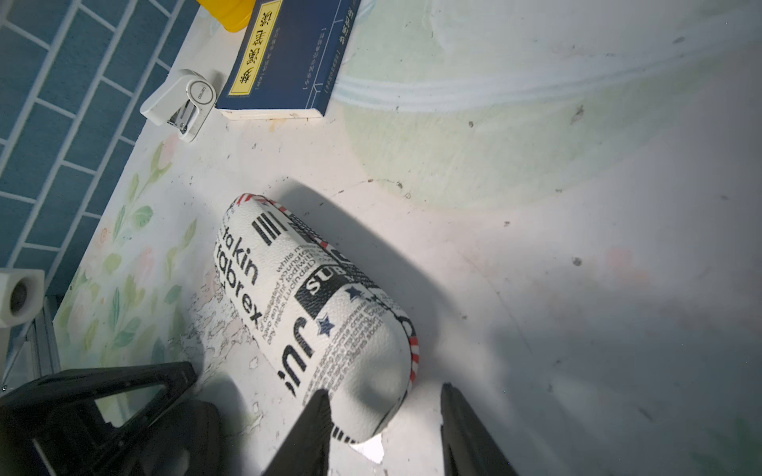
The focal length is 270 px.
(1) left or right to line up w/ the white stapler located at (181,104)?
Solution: The white stapler located at (181,104)? left.
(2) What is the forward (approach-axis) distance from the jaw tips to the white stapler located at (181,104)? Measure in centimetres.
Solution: 24.7cm from the fingertips.
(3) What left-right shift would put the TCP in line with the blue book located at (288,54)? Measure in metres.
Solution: Roughly 0.083m to the left.
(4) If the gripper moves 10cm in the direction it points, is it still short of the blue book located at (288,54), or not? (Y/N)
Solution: Y
